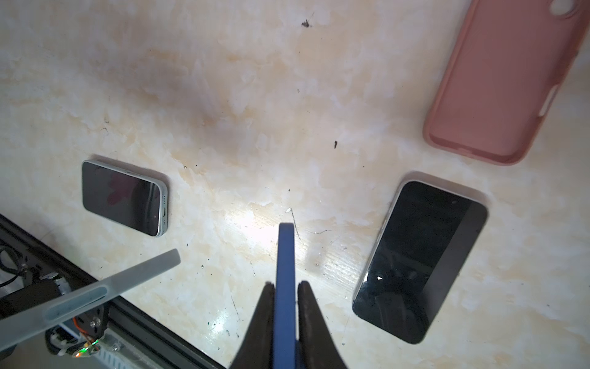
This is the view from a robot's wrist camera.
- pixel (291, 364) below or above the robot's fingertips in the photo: Below.
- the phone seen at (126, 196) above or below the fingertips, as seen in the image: Above.
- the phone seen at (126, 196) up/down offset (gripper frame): 6.0 cm down.
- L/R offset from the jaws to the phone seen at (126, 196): 22.3 cm left.
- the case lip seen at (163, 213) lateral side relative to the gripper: Left.
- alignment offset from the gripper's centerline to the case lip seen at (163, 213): 16.8 cm left and 7.4 cm down.
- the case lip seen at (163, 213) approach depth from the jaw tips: 16.2 cm.
